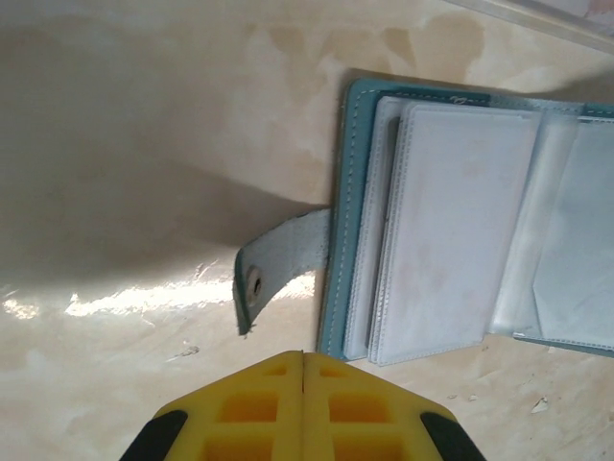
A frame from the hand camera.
### If I'm looking through this camera, how far away is the card holder at (451, 230) in cm?
~13.4 cm.

### How far back from the lens is the table at (144, 298) in cm?
~11.5 cm.

### Which is the more distant of the spot at (483, 214) and the spot at (224, 218)?
The spot at (483, 214).

